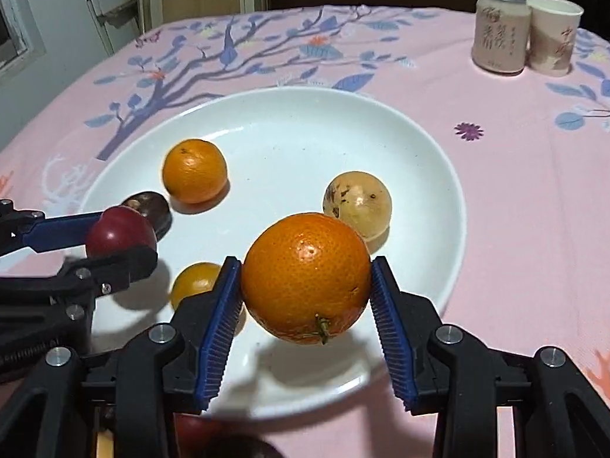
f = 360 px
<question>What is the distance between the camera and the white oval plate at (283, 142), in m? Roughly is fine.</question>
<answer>0.29 m</answer>
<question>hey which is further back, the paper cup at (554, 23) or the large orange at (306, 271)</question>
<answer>The paper cup</answer>
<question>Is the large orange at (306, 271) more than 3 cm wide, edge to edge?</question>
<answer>Yes</answer>
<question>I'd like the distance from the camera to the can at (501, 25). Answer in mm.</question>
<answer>319 mm</answer>
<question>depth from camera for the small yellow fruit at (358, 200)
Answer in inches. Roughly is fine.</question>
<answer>8 in</answer>
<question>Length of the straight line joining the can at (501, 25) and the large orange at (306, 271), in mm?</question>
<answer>352 mm</answer>
